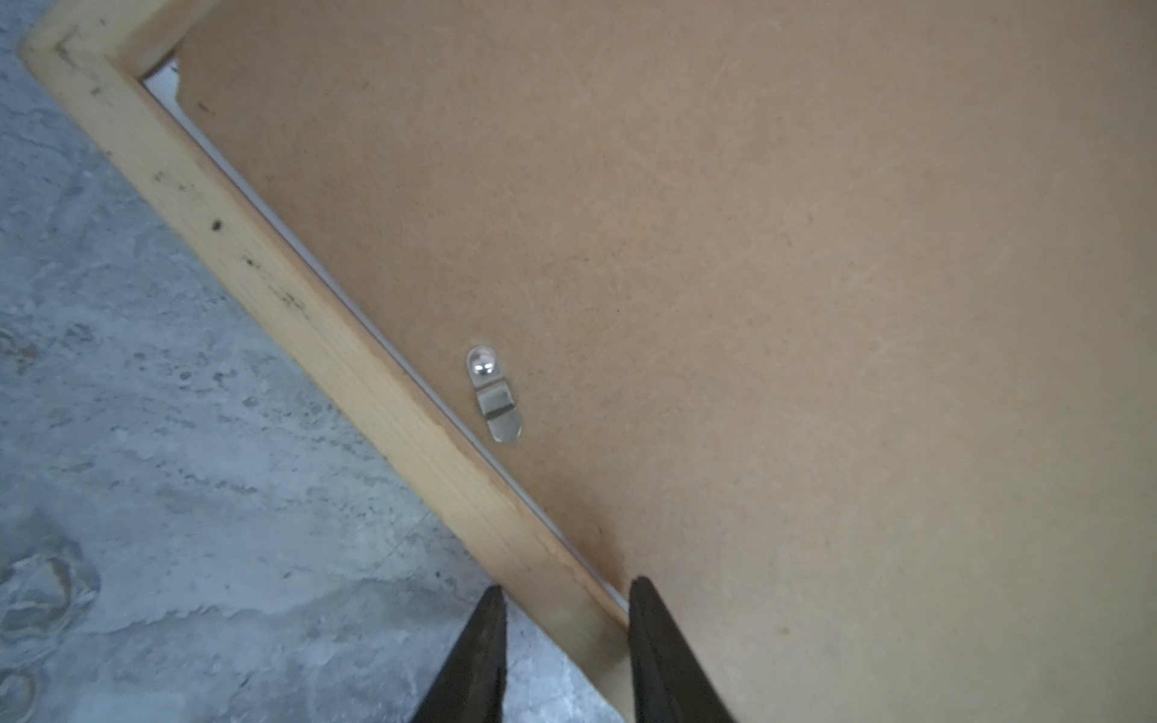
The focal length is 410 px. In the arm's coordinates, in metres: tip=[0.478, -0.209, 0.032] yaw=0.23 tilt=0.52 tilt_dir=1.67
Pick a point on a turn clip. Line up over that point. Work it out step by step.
Turn clip: pixel (495, 395)
Going straight down, the gripper lands at: (561, 594)
Gap right in the picture ≈ -0.017 m
Gap up in the picture ≈ 0.046 m
Picture right, in the arm's axes = (cos(yaw), sin(yaw)) = (cos(0.23), sin(0.23)) = (0.974, 0.228)
Picture up, in the arm's axes = (-sin(yaw), cos(yaw)) = (-0.228, 0.974)
Move = gap right × picture right + gap up × picture up = -0.017 × (0.974, 0.228) + 0.046 × (-0.228, 0.974) = (-0.027, 0.041) m
New position = tip + move = (0.478, -0.209) + (-0.027, 0.041) = (0.451, -0.168) m
Length of the move = √((-0.027)² + 0.041²) = 0.049 m
Lined up before moving (within 0.02 m)? 0.049 ≥ 0.02, so no
